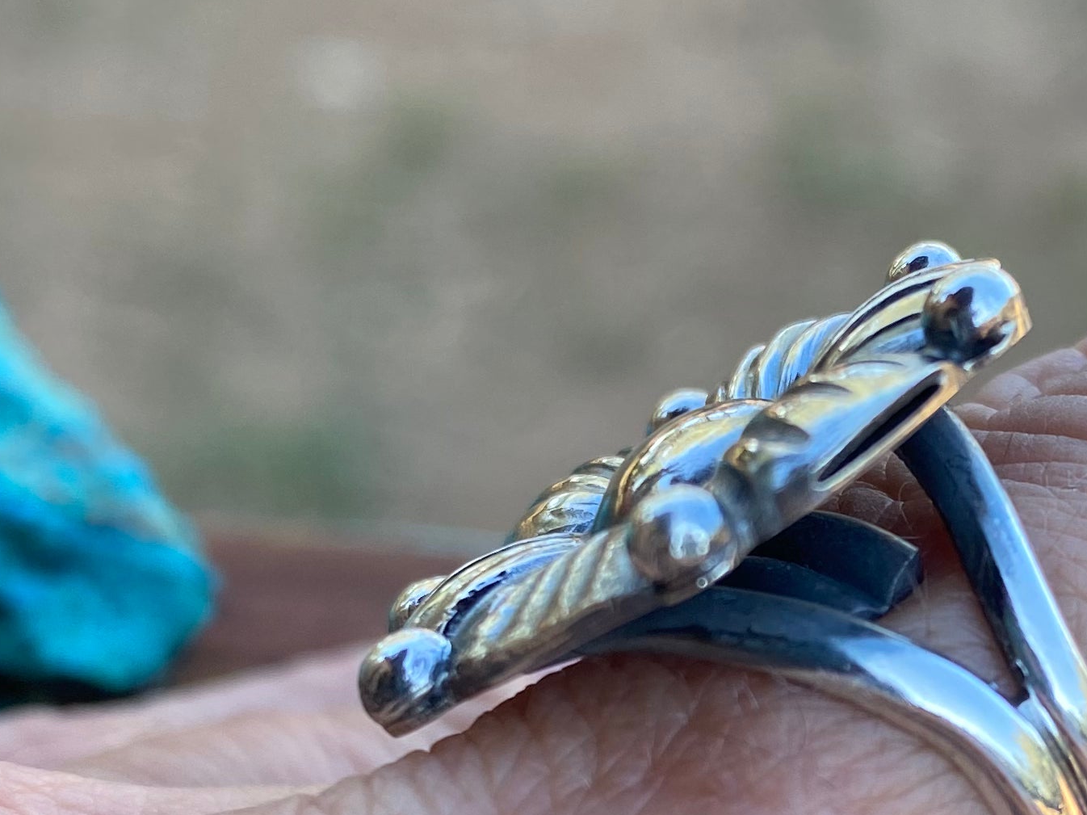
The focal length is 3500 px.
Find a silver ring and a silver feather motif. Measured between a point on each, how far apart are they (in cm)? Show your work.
Silver ring: at (824, 580), depth ≈ 15.8 cm
Silver feather motif: at (700, 489), depth ≈ 14.3 cm
Gap across the image ≈ 0.5 cm
Depth gap = 15.8 − 14.3 = 1.5 cm
Distance = √(gap across the image² + depth gap²) = √(0.5² + 1.5²) = 1.6 cm
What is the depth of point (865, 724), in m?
0.157
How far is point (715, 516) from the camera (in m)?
0.142
